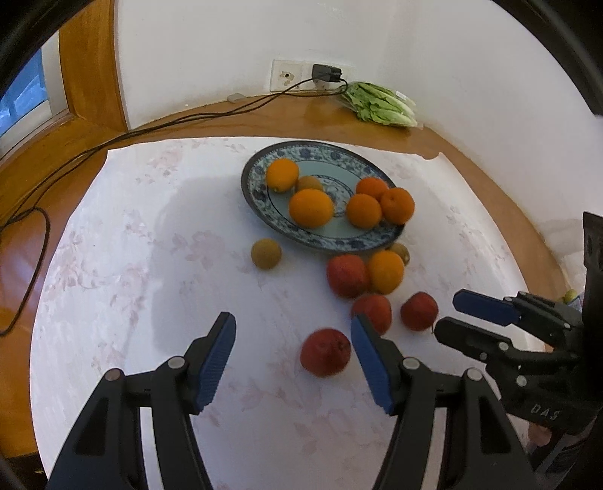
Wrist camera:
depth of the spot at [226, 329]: 0.10 m
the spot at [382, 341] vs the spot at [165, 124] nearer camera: the spot at [382, 341]
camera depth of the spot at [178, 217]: 0.20 m
